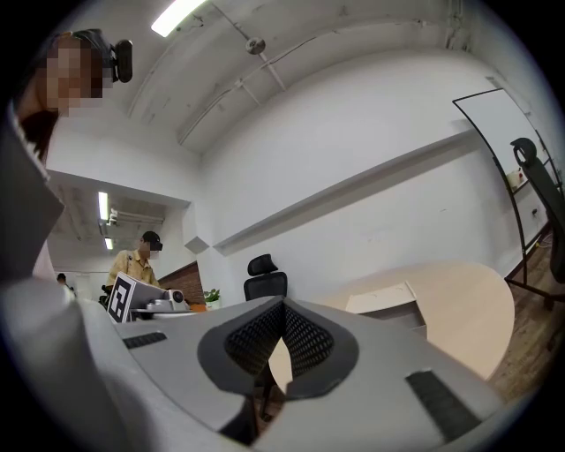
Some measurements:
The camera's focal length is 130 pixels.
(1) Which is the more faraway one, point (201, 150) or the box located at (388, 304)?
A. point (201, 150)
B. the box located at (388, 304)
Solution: A
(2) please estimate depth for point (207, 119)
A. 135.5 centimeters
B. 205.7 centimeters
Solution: A
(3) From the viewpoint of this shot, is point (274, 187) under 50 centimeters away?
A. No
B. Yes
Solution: A
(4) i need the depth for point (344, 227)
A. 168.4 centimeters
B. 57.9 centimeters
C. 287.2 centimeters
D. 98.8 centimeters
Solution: D
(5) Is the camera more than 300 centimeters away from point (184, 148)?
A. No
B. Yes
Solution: A
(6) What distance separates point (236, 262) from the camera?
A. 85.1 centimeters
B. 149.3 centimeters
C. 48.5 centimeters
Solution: B
